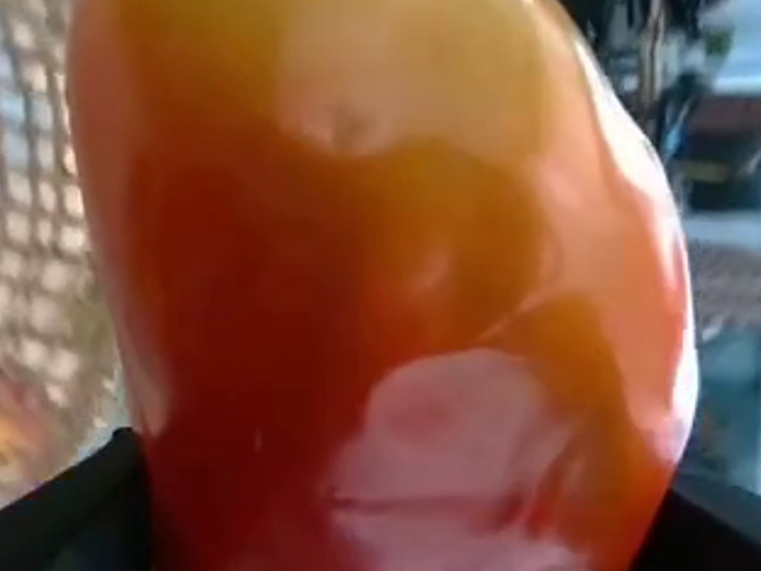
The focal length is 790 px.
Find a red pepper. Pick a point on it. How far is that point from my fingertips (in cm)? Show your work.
Where the fingertips would meet: at (385, 459), depth ≈ 10.9 cm
Red pepper: at (386, 225), depth ≈ 6.9 cm
Ahead = object depth - fingertip depth = 6.9 - 10.9 = -4.0 cm
Right of the fingertips ≈ -0.4 cm
Down from the fingertips ≈ -2.7 cm
Total distance = √(ahead² + right² + down²) = √((-4.0)² + (-0.4)² + (-2.7)²) = 4.8 cm
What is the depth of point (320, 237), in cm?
7.0
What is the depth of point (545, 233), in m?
0.071
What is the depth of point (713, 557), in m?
0.077
